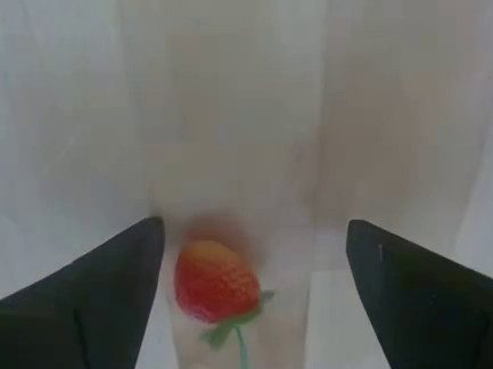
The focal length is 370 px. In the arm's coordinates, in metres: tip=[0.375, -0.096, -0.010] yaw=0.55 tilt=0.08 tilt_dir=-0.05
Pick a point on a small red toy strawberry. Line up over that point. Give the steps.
Small red toy strawberry: pixel (218, 281)
Spot straight below the gripper: (253, 247)
Gap right in the image: about -0.011 m
Gap up in the image: about -0.001 m
Image right, in the arm's axes = (cos(yaw), sin(yaw)) = (cos(0.55), sin(0.55)) = (0.853, 0.523)
Image up, in the arm's axes = (-sin(yaw), cos(yaw)) = (-0.523, 0.853)
Move = gap right * image right + gap up * image up = -0.011 * (0.853, 0.523) + (-0.001) * (-0.523, 0.853) = (-0.009, -0.007) m
New position = tip + move = (0.375, -0.096) + (-0.009, -0.007) = (0.366, -0.103) m
Distance to move = sqrt((-0.009)^2 + (-0.007)^2) = 0.011 m
Lined up already (within 0.02 m)? 0.011 < 0.02, so yes
